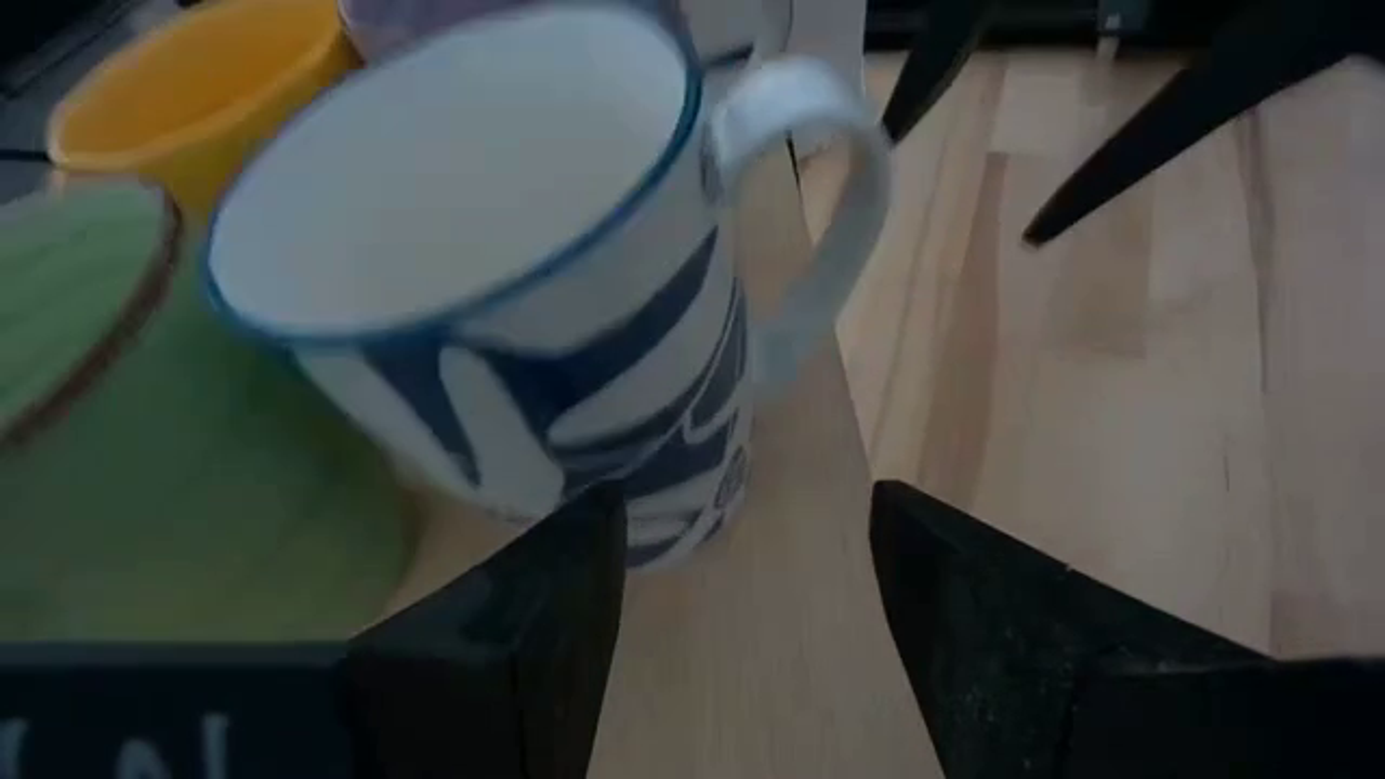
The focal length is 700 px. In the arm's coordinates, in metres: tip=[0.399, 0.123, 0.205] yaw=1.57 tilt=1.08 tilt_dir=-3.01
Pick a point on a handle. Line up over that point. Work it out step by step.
Handle: at (790, 96)
Going straight down, the gripper lands at: (812, 660)
Gap right in the image ≈ 0.015 m (as if seen from straight overhead; perspective puts the point's pixel left of the landing spot)
Gap up in the image ≈ 0.054 m
Image right, in the arm's axes = (cos(yaw), sin(yaw)) = (cos(1.57), sin(1.57)) = (0.001, 1.000)
Image up, in the arm's axes = (-sin(yaw), cos(yaw)) = (-1.000, 0.001)
Move = gap right × image right + gap up × image up = 0.015 × (0.001, 1.000) + 0.054 × (-1.000, 0.001) = (-0.054, 0.015) m
Goal = tip + move = (0.399, 0.123) + (-0.054, 0.015) = (0.345, 0.138) m
Distance to move = √((-0.054)² + 0.015²) = 0.056 m
Lined up already (within 0.02 m)? 0.056 ≥ 0.02, so no
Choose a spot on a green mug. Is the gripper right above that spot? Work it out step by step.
Green mug: at (204, 500)
Going straight down, the gripper lands at: (812, 660)
Gap right in the image ≈ -0.100 m
Gap up in the image ≈ 0.011 m
Image right, in the arm's axes = (cos(yaw), sin(yaw)) = (cos(1.57), sin(1.57)) = (0.001, 1.000)
Image up, in the arm's axes = (-sin(yaw), cos(yaw)) = (-1.000, 0.001)
Move = gap right × image right + gap up × image up = -0.100 × (0.001, 1.000) + 0.011 × (-1.000, 0.001) = (-0.011, -0.100) m
Goal = tip + move = (0.399, 0.123) + (-0.011, -0.100) = (0.388, 0.023) m
Distance to move = √((-0.011)² + (-0.100)²) = 0.101 m
Lined up (within 0.02 m)? 0.101 ≥ 0.02, so no
